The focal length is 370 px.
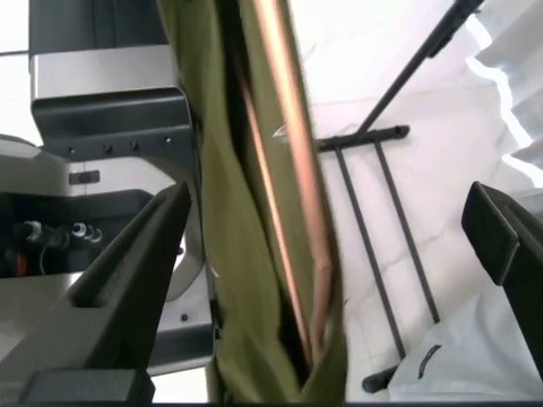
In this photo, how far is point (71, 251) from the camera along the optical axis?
13.45 inches

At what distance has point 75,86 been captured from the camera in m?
0.367

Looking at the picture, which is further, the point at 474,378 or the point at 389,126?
the point at 389,126

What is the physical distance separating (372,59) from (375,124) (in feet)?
0.857

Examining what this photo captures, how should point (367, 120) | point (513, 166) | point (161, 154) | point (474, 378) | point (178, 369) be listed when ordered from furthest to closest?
point (513, 166) → point (367, 120) → point (474, 378) → point (161, 154) → point (178, 369)

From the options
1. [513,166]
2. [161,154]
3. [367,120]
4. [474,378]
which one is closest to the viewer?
[161,154]

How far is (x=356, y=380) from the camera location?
3.334 feet

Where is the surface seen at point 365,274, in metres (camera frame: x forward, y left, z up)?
(1.096, -0.292, -0.216)

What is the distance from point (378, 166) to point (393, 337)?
0.539 meters

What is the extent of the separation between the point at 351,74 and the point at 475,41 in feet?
1.822

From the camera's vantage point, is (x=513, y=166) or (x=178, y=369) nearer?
(x=178, y=369)

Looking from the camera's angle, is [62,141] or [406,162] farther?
[406,162]

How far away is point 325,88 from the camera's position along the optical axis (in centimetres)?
123.5

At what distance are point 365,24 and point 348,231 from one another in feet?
2.584

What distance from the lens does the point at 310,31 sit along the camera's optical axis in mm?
1276

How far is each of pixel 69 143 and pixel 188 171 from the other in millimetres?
123

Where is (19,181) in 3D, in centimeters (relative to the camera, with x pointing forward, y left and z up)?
(32.6, 21.4, 1.9)

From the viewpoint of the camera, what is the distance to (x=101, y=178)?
356 mm

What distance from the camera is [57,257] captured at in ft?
1.094

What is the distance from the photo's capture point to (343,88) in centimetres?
124.4

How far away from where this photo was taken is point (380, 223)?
114.2 centimetres

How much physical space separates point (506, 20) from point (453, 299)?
989 mm

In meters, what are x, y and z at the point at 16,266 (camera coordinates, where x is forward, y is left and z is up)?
(0.304, 0.202, -0.050)
